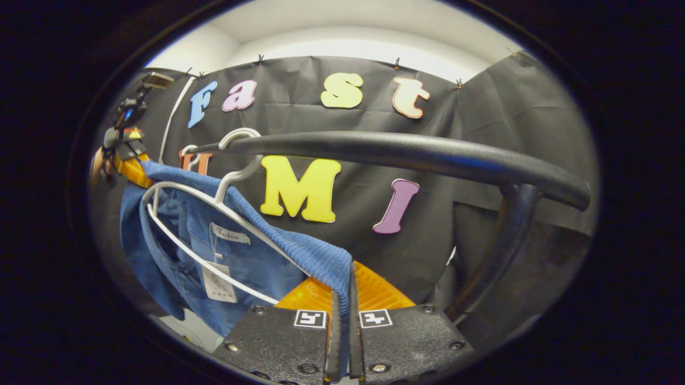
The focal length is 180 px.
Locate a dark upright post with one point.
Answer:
(495, 256)

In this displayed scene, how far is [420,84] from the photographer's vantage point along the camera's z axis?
0.635 meters

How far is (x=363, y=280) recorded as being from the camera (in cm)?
10.4

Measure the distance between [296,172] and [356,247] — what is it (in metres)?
0.464

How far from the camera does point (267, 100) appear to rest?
0.638 meters

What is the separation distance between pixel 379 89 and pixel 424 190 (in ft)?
1.936

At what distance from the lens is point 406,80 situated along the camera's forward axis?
0.632 m

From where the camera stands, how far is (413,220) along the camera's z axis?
0.715 m

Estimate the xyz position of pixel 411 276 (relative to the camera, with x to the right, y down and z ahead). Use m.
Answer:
(0.342, 0.449, 0.717)

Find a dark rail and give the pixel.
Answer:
(406, 152)

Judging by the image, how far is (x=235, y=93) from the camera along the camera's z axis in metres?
0.611

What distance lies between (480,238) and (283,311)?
0.693 m

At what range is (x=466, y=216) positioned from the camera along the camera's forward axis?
1.884 feet

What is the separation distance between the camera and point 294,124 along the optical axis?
0.671 metres

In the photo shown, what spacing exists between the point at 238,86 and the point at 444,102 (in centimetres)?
112.4

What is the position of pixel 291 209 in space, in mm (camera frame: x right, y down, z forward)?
(-229, 65, 740)
